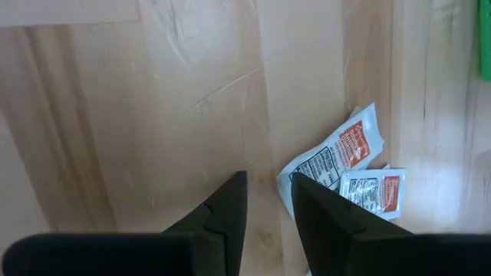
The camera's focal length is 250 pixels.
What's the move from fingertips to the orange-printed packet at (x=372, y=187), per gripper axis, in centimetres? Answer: Right: 6.2 centimeters, then down: 2.1 centimeters, then forward: 2.7 centimeters.
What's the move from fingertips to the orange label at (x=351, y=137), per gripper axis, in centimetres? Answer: Right: 4.4 centimeters, then up: 1.0 centimeters, then forward: 2.5 centimeters.
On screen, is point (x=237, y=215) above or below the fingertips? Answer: Below.
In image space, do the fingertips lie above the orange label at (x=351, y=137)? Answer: No.
